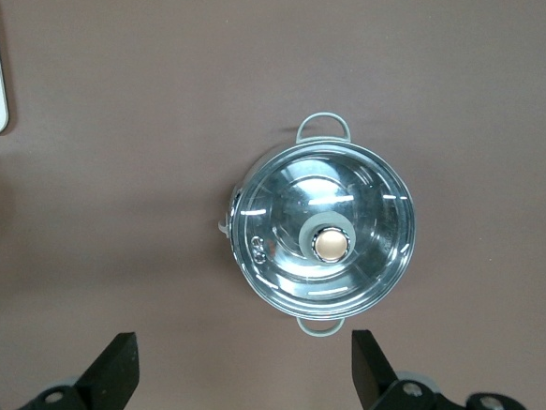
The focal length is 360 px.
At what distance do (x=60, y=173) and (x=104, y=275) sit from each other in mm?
184

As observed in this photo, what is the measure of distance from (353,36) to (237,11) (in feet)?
0.599

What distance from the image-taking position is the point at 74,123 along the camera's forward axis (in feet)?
1.880

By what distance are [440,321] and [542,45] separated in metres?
0.476

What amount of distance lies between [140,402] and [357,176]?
55.1 centimetres

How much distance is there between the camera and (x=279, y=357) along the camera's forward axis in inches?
25.29

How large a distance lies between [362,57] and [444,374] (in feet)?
1.869

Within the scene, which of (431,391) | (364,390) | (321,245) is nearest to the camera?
(431,391)

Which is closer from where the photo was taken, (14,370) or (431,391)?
(431,391)

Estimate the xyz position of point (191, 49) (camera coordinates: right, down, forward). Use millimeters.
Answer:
(-127, -241, 558)

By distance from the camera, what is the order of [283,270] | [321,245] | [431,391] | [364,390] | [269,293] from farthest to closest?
[283,270]
[269,293]
[321,245]
[364,390]
[431,391]

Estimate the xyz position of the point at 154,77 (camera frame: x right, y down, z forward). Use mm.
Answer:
(-187, -200, 564)

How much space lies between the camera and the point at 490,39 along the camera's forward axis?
0.563 m

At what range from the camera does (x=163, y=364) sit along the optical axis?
0.639 meters

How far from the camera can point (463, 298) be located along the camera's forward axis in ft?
2.070

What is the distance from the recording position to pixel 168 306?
624 mm

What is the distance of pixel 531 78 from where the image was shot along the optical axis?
1.882ft

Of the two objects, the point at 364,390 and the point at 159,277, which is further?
the point at 159,277

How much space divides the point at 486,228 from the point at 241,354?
18.69 inches

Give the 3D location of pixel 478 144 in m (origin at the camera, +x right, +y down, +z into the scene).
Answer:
(0.334, -0.098, 0.590)

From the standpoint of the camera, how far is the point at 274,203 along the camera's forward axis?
0.550 metres

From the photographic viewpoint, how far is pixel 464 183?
0.599m
